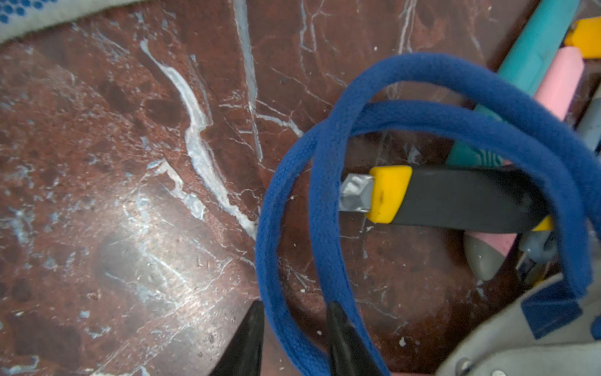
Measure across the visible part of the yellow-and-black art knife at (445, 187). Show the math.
True size ≈ 3.3 cm
Edge pixels: (445, 165), (445, 227)
Size in the image = 227 - 165 = 62 px
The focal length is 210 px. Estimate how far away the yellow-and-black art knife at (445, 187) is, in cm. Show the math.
Distance from the camera = focal length · true size / size in the image = 210 · 3.3 / 62 = 11.2 cm
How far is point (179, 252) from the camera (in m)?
0.12
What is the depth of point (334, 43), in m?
0.12
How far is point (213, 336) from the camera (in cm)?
12.4
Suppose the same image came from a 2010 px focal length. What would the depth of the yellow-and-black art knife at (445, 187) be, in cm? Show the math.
Distance from the camera = focal length · true size / size in the image = 2010 · 3.3 / 62 = 107.0 cm
